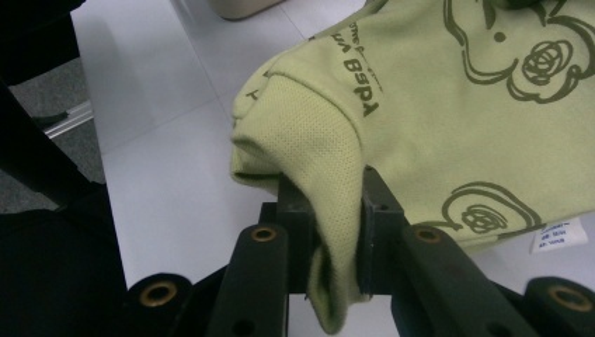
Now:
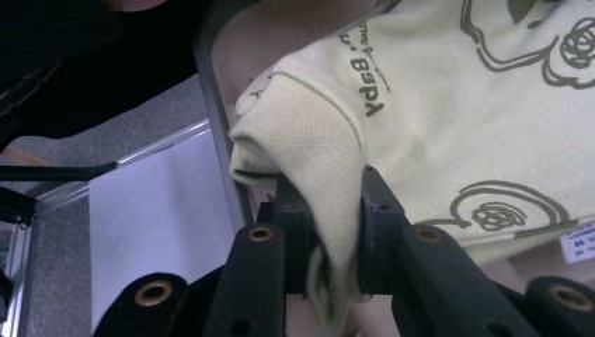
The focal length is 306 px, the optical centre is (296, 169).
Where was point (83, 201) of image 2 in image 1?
hidden
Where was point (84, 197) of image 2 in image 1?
hidden
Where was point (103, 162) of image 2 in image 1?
[52, 113]
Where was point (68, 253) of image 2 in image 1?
[23, 197]
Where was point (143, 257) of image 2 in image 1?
[109, 15]
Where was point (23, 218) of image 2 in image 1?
out of view
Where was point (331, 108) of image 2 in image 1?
moved
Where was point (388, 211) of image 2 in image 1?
on the gripper
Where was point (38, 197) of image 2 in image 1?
out of view
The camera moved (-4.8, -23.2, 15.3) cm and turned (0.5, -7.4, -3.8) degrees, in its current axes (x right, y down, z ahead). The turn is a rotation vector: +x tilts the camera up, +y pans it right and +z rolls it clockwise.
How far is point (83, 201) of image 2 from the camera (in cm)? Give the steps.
Match in image 1: hidden, so can't triangulate
Depth ≈ 108.7 cm
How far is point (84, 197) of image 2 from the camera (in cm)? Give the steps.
Match in image 1: hidden, so can't triangulate
Depth ≈ 108.9 cm
